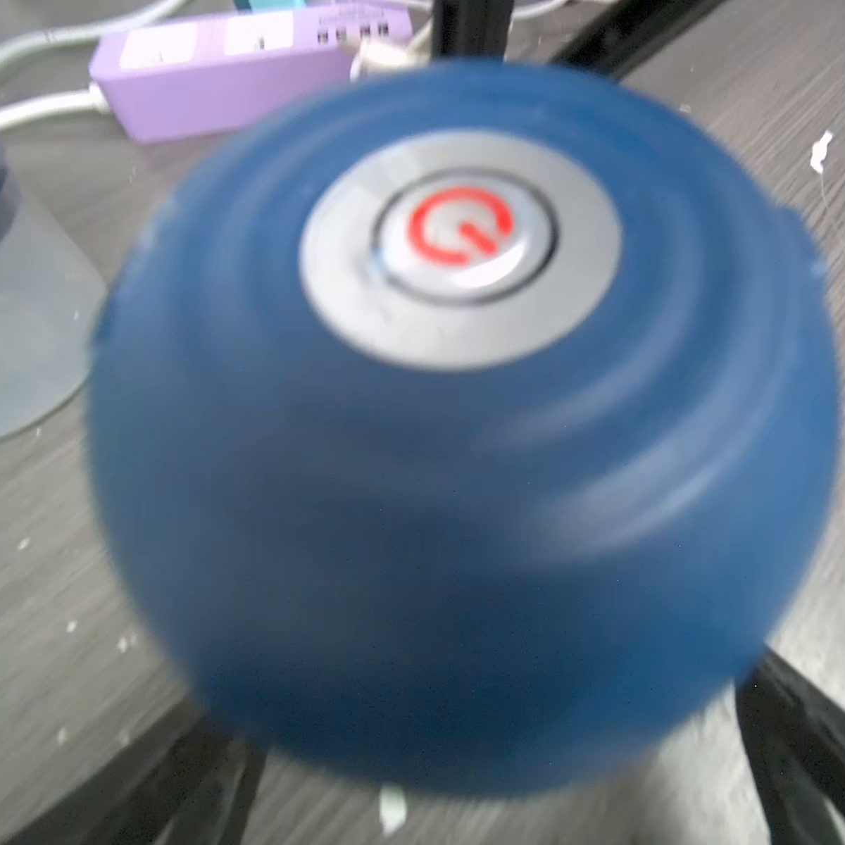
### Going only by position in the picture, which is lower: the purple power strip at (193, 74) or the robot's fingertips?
The robot's fingertips.

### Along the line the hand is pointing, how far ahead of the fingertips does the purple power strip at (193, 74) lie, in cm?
21.2 cm.

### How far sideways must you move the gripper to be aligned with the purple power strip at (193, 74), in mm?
Left: 147 mm.

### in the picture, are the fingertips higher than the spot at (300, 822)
Yes.

